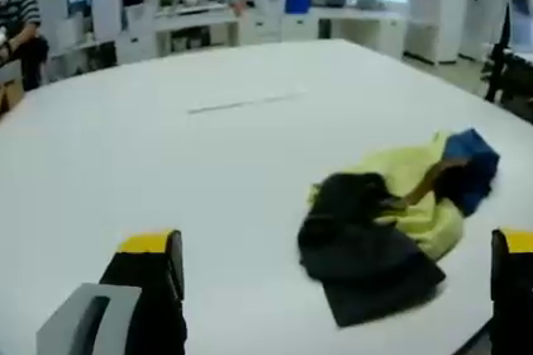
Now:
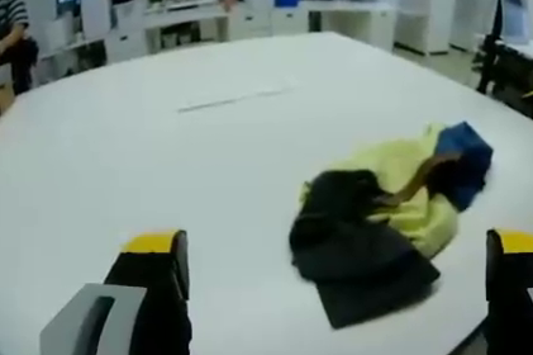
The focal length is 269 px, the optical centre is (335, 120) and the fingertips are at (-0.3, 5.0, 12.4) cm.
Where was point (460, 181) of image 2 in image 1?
[466, 187]
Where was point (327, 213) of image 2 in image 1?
[335, 215]
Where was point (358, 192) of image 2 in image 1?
[366, 194]
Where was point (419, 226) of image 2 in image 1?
[426, 229]
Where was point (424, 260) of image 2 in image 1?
[430, 262]
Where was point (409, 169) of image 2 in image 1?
[417, 173]
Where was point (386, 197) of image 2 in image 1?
[394, 200]
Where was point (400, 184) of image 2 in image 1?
[408, 188]
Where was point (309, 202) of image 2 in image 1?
[318, 203]
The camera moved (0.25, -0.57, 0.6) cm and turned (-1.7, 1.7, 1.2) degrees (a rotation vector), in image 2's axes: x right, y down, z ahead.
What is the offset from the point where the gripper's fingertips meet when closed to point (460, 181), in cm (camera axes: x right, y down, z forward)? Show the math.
Same point in image 1: (466, 187)
Lens distortion: too large to triangulate
Estimated depth ≈ 32.2 cm
Right of the camera ≈ 16.5 cm
Down from the camera ≈ 8.1 cm
Offset = (right, down, depth) - fingertips = (16.5, 8.1, 32.2) - (-0.3, 5.0, 12.4) = (16.8, 3.1, 19.8) cm
Would the fingertips close on that exact spot? no
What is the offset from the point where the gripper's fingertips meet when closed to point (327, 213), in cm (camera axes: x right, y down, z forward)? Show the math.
Same point in image 1: (335, 215)
Lens distortion: small
Corrected for the turn = (335, 215) rotated by (1.7, -1.7, -1.2) degrees = (329, 206)
Disparity in y = 206 - 213 = -7 px, too small to triangulate
Estimated depth ≈ 27.2 cm
Right of the camera ≈ -0.9 cm
Down from the camera ≈ 9.8 cm
Offset = (right, down, depth) - fingertips = (-0.9, 9.8, 27.2) - (-0.3, 5.0, 12.4) = (-0.6, 4.8, 14.8) cm
Would the fingertips close on that exact spot? no
